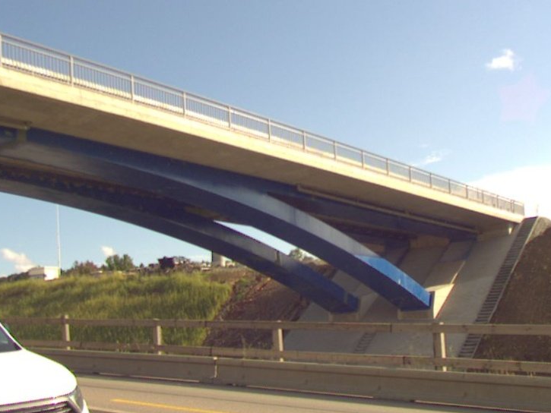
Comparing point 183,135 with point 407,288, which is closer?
point 183,135

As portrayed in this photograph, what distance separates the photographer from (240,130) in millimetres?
29430

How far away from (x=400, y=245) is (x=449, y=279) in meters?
7.38

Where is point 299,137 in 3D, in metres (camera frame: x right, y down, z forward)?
(0.96, -2.83, 32.62)

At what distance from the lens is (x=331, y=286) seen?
47126mm

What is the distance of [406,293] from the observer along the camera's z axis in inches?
1744

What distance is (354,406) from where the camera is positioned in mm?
11153

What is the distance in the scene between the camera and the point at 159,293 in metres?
66.4

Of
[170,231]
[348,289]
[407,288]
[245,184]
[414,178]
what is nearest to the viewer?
[245,184]

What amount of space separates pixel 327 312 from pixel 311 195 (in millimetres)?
15275

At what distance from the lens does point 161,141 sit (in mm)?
27232

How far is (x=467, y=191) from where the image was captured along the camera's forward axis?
153 ft

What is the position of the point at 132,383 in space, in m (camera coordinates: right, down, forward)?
(-2.92, 3.49, 15.09)

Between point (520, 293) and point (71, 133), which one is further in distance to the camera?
point (520, 293)

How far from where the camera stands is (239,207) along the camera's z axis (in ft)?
108

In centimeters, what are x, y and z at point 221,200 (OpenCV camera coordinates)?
(-233, -23, 3229)

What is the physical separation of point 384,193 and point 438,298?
10.4 meters

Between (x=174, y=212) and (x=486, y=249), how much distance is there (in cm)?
2454

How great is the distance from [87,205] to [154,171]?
592 cm

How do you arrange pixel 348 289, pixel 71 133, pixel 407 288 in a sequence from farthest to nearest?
pixel 348 289, pixel 407 288, pixel 71 133

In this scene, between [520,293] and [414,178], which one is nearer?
[414,178]

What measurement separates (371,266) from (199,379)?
2713 centimetres

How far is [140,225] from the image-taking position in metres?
36.6
